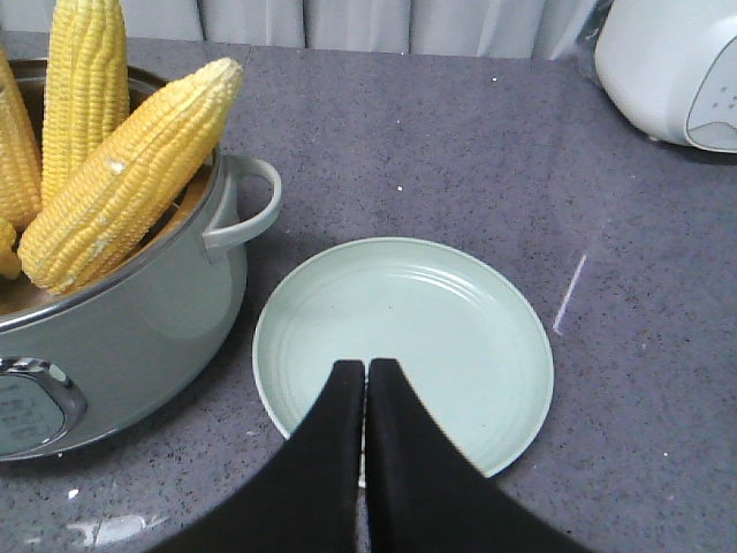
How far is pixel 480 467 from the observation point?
33.5 centimetres

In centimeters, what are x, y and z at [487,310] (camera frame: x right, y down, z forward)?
(8.4, 3.9, 41.8)

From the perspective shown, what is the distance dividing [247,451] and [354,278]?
5.81 inches

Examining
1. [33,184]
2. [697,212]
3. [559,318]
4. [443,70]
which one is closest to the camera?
[33,184]

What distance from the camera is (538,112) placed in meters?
0.639

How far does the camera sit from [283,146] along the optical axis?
571 mm

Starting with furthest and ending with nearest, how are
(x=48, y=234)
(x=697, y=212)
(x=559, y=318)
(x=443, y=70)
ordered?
1. (x=443, y=70)
2. (x=697, y=212)
3. (x=559, y=318)
4. (x=48, y=234)

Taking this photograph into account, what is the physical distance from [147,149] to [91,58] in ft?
0.309

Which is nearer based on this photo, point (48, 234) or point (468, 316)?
point (48, 234)

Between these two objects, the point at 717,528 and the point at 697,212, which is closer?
the point at 717,528

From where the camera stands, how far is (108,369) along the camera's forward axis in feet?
0.953

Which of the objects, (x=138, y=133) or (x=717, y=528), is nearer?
(x=138, y=133)

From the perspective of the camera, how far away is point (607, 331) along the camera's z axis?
0.436 metres

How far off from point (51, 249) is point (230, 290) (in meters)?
0.103

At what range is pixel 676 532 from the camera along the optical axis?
33.7 cm

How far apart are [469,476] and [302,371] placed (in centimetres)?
31.8

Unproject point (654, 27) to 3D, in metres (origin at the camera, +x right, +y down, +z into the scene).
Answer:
(0.267, -0.219, 0.546)

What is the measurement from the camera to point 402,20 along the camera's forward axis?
0.690 meters

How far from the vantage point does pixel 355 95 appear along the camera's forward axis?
0.645 m

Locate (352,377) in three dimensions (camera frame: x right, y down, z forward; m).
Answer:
(-0.004, 0.022, 0.106)

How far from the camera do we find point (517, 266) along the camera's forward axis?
0.476 metres

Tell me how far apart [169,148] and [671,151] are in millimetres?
516

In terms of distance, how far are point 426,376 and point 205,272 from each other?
0.538 feet
